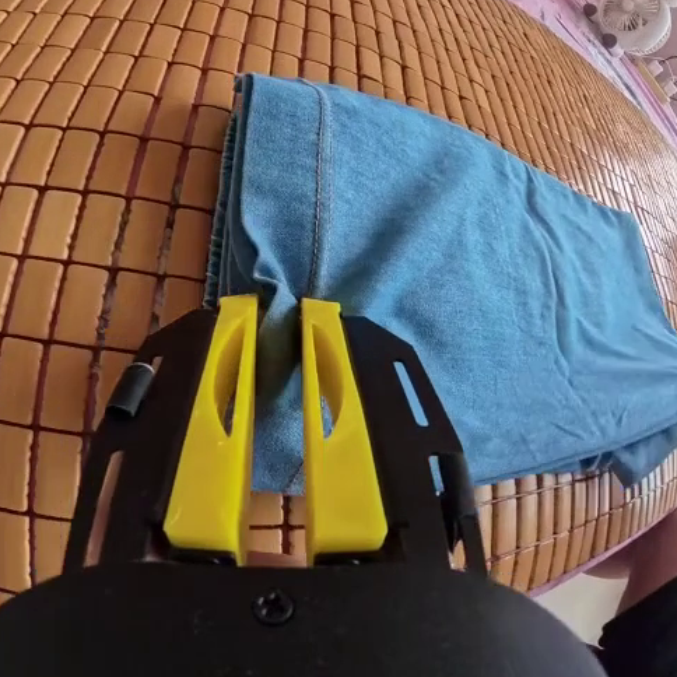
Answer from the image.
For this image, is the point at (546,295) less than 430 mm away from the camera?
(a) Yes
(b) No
a
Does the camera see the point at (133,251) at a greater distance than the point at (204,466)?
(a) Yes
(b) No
a
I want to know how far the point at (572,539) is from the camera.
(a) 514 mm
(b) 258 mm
b
